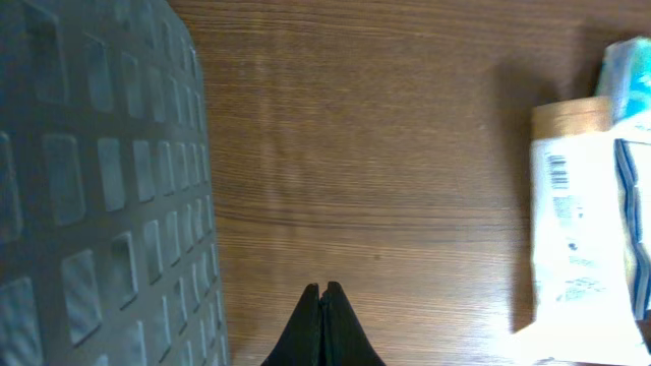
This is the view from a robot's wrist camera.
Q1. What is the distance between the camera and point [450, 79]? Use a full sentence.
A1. As far as I can tell, point [450, 79] is 0.277 metres from the camera.

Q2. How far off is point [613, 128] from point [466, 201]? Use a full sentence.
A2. The estimated distance from point [613, 128] to point [466, 201] is 0.119 metres.

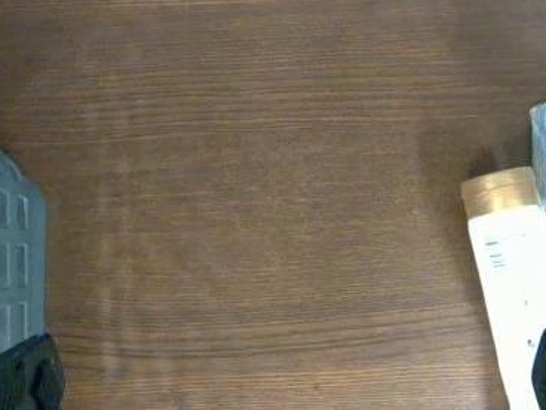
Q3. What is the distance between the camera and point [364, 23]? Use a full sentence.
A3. As far as I can tell, point [364, 23] is 0.370 metres from the camera.

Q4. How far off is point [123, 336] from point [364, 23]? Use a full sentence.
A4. The estimated distance from point [123, 336] to point [364, 23] is 0.297 metres.

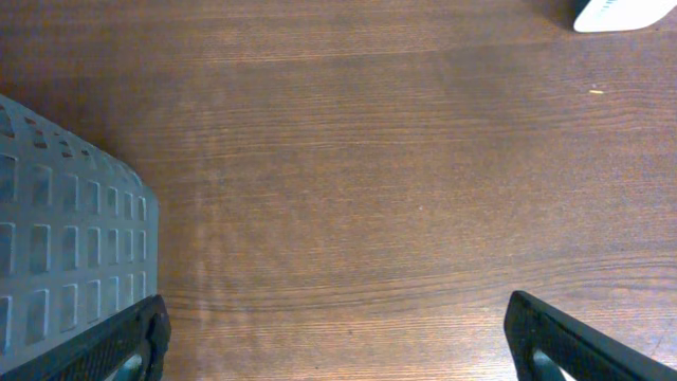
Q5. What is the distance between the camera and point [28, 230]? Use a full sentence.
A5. As far as I can tell, point [28, 230] is 0.177 metres from the camera.

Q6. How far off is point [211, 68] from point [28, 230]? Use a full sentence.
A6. The estimated distance from point [211, 68] to point [28, 230] is 0.267 metres.

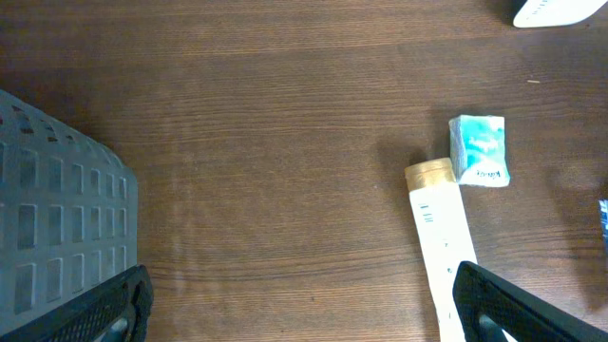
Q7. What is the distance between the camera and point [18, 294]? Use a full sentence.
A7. As far as I can tell, point [18, 294] is 0.173 metres from the camera.

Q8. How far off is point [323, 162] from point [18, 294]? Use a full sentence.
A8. The estimated distance from point [323, 162] to point [18, 294] is 0.273 metres.

